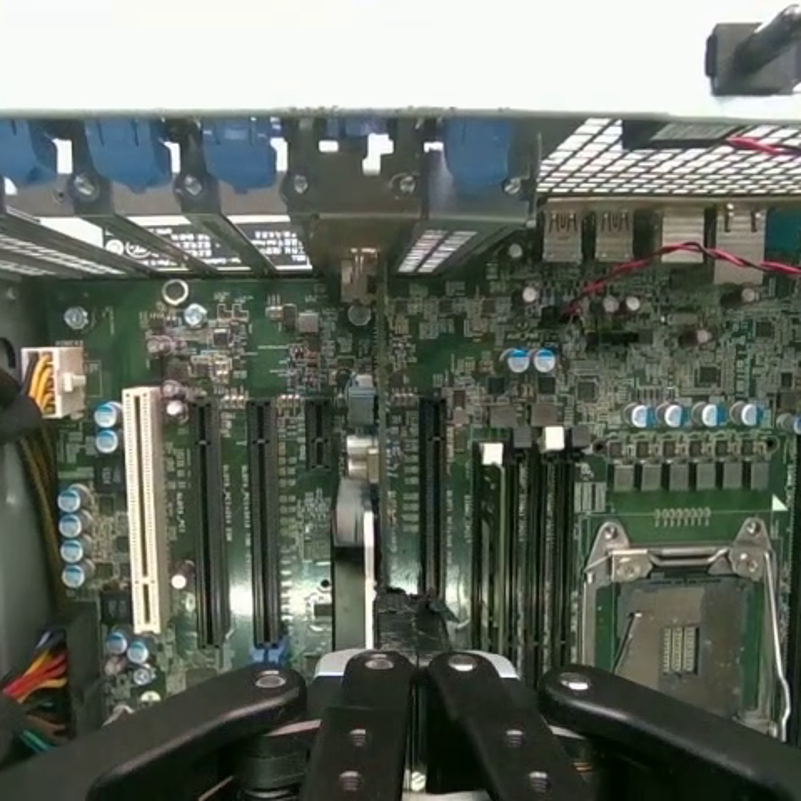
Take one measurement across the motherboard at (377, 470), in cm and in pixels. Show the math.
Actual span ≈ 27.5 cm
Endpoints: (59, 461), (796, 483)
Span in the image = √((796 − 59)² + (483 − 461)²) = 737 px
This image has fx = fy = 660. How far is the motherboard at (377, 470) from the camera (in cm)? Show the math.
Depth = focal length × actual span ÷ span in the image = 660 × 27.5 ÷ 737 = 24.6 cm
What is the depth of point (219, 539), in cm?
24.0
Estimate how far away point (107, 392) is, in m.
0.234
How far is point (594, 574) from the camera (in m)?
0.246
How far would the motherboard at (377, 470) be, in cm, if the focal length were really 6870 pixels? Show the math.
Depth = focal length × actual span ÷ span in the image = 6870 × 27.5 ÷ 737 = 256.3 cm
